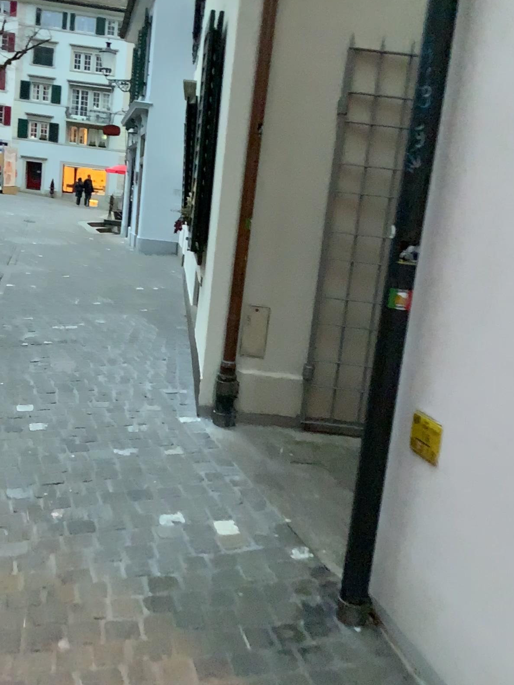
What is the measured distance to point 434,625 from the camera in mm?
1960

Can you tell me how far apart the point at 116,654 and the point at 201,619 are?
299 millimetres

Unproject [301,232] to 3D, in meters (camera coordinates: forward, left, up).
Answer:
(3.81, -0.25, 0.61)

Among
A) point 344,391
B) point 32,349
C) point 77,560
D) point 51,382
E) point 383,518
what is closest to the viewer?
point 383,518

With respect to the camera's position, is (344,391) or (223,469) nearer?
(223,469)

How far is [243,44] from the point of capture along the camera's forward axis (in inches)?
139

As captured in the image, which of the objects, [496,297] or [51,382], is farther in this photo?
[51,382]

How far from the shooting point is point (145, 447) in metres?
3.49

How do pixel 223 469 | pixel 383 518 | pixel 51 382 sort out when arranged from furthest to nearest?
pixel 51 382 > pixel 223 469 > pixel 383 518

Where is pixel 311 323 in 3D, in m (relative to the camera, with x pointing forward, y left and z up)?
(3.92, -0.31, 0.11)

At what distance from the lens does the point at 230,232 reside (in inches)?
148

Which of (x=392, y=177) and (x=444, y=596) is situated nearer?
(x=444, y=596)

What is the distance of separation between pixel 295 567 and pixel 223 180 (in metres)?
2.11

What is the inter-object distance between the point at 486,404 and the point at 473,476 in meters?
0.19

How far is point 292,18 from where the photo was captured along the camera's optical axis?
11.7 ft

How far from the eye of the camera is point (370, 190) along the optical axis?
12.3ft

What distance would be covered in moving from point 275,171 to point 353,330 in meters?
1.00

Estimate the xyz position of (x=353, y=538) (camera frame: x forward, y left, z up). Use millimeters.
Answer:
(2189, -301, -609)

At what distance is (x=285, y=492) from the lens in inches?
124

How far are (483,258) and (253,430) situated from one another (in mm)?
2330

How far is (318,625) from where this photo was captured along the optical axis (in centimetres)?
219

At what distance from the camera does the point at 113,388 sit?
432 centimetres

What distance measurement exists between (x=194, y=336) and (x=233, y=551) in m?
1.70
